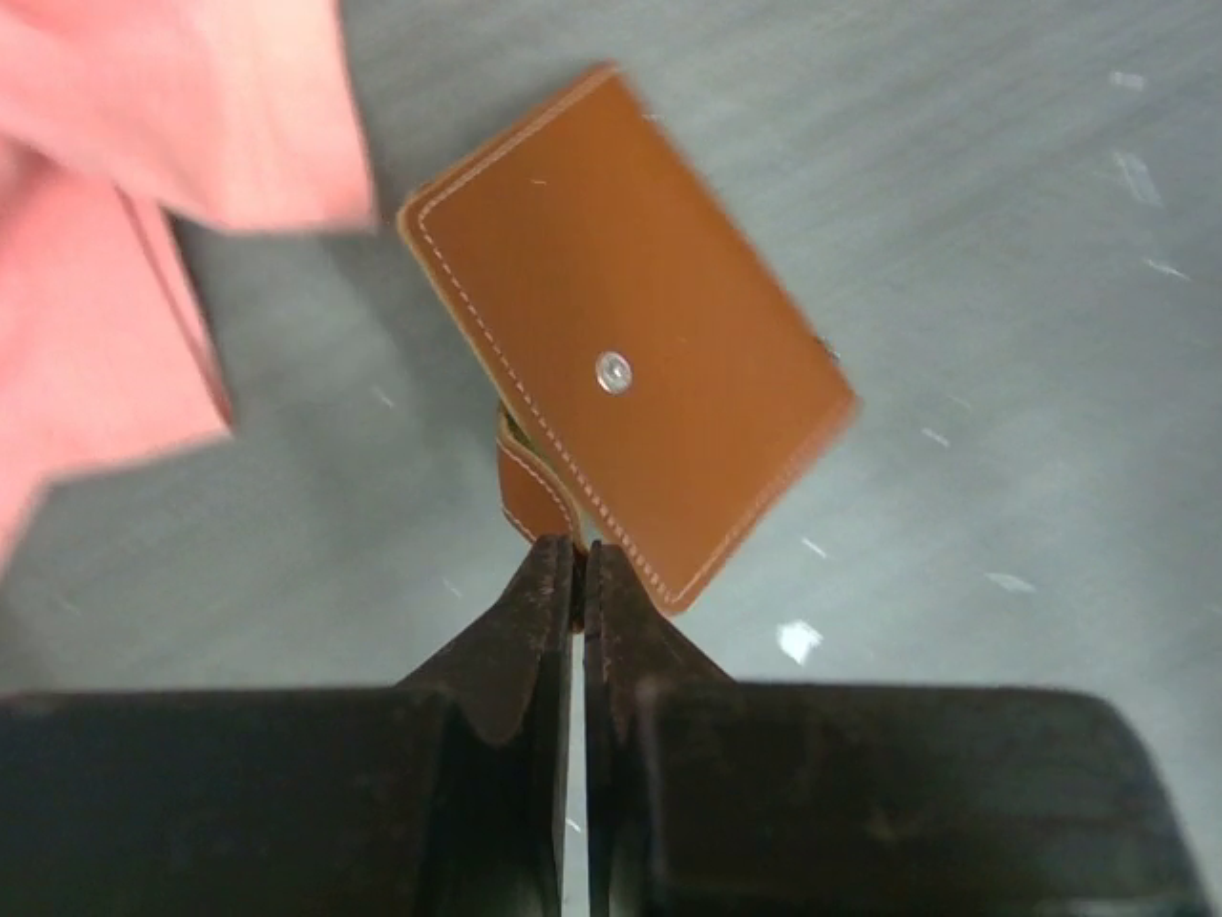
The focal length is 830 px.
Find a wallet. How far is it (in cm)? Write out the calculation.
Position in the image: (674, 392)
Endpoints: (464, 161), (744, 534)
Size in the image = √((744 - 464)² + (534 - 161)²) = 466 px
Actual size ≈ 10.0 cm
Distance from the camera = focal length · actual size / size in the image = 830 · 10.0 / 466 = 17.8 cm
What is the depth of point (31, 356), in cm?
18.0
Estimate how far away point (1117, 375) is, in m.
0.224
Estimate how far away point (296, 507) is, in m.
0.207
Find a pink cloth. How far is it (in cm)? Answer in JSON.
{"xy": [0, 123], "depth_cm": 15.2}
